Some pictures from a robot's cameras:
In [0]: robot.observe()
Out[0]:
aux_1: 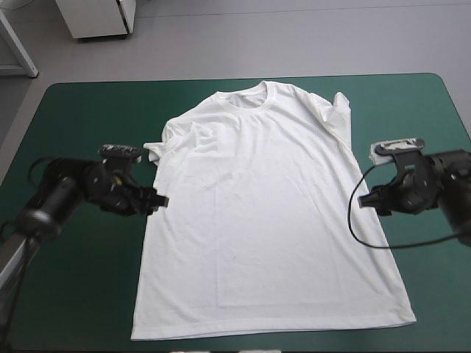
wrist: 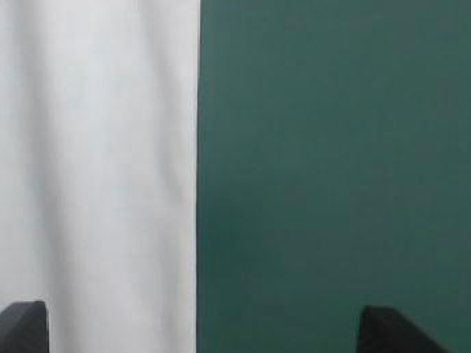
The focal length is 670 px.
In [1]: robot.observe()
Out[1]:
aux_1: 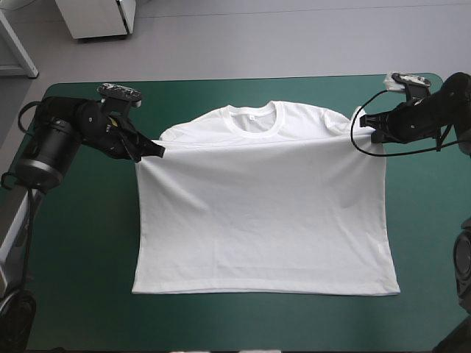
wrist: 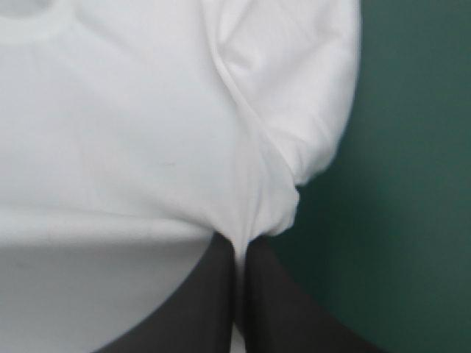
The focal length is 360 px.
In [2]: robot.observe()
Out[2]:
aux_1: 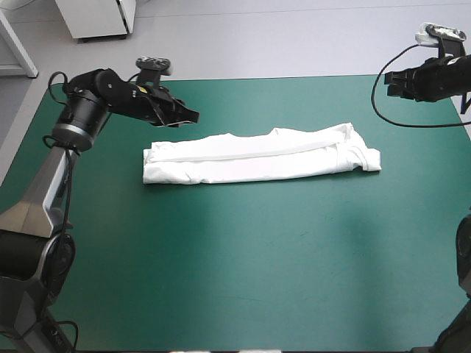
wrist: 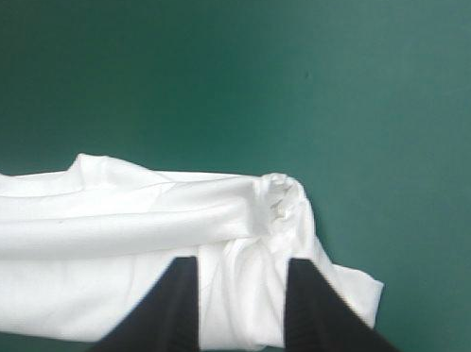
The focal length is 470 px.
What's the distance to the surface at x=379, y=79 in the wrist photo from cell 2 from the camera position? 36.8 centimetres.
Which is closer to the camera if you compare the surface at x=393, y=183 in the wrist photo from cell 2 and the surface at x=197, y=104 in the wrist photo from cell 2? The surface at x=393, y=183 in the wrist photo from cell 2.
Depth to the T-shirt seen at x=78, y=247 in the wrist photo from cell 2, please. 38.4 centimetres.
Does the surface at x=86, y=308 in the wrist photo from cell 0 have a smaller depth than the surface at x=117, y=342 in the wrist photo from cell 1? No.
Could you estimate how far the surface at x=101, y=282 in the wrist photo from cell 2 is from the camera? 38.3 centimetres.
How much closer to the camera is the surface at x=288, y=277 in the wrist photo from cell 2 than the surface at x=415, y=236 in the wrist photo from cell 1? 13.3 centimetres.
